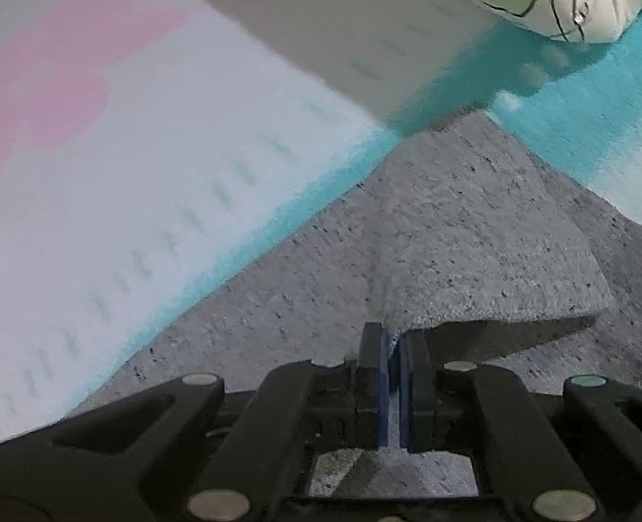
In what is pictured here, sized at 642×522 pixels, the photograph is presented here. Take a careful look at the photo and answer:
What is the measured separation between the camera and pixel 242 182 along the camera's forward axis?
0.320 metres

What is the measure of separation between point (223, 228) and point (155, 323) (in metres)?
0.061

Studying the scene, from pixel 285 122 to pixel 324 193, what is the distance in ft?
0.191

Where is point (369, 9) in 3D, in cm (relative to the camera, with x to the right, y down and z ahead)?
(2.9, -15.9, 35.1)

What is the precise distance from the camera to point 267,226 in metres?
0.304

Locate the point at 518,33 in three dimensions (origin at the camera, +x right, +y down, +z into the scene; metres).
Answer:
(0.111, -0.130, 0.307)

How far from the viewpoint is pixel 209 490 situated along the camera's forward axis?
6.5 cm

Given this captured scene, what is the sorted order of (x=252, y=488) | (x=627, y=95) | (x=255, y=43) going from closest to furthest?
(x=252, y=488) → (x=627, y=95) → (x=255, y=43)

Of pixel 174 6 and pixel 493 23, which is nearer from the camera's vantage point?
pixel 493 23

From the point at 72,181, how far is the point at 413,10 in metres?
0.247

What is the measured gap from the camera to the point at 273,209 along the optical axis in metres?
0.306

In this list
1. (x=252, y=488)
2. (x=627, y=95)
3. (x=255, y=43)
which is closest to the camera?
(x=252, y=488)

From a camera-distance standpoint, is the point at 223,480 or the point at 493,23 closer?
the point at 223,480

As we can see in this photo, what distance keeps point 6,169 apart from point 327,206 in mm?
272

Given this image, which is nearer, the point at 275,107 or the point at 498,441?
the point at 498,441

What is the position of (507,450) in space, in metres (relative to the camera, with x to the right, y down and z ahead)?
(0.023, 0.025, 0.071)

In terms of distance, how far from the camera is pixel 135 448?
0.073 meters

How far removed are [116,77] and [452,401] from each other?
1.255ft

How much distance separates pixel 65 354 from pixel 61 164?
14.1 centimetres

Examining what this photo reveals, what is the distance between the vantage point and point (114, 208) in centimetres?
34.3

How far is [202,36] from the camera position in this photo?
390mm

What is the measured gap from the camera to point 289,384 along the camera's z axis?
97 mm

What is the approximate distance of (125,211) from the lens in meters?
0.339
